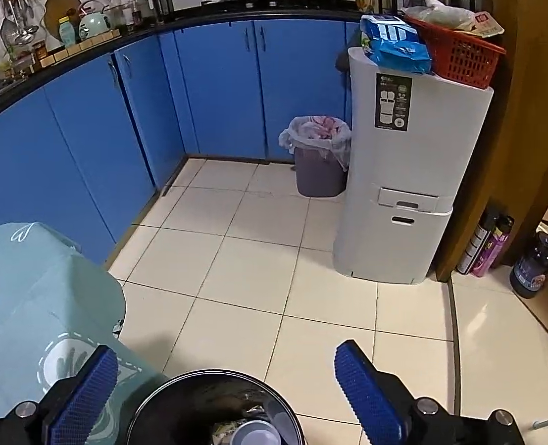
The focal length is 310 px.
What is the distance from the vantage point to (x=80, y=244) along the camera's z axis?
35.89 inches

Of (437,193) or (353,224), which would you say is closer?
(437,193)

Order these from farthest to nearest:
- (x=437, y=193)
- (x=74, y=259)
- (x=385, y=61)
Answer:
1. (x=437, y=193)
2. (x=385, y=61)
3. (x=74, y=259)

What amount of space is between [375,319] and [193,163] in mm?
1241

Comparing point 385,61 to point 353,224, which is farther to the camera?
point 353,224

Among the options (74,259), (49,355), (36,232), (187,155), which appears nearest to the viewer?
(49,355)

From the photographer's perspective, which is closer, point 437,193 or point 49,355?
point 49,355

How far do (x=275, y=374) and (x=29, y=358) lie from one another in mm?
692

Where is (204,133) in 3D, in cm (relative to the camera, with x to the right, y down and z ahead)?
(-35.4, -47.6, 154.0)

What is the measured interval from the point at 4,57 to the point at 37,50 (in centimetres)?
20.0

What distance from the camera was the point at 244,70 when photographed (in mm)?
1257

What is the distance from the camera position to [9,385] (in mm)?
180

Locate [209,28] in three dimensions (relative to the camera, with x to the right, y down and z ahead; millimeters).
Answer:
(-244, -872, 1132)

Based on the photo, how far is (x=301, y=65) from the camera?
47.12 inches

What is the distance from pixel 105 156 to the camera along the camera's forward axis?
1.00m

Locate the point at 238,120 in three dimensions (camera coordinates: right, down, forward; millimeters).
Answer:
(-159, -507, 1445)

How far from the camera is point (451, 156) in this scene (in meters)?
0.68

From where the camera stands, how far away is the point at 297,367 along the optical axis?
2.613ft

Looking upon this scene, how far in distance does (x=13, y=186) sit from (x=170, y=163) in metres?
0.90

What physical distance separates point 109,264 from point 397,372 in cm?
111.5

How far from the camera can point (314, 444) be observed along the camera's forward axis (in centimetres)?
62.4

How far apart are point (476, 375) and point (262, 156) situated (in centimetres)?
135.8

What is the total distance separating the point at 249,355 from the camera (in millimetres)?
824
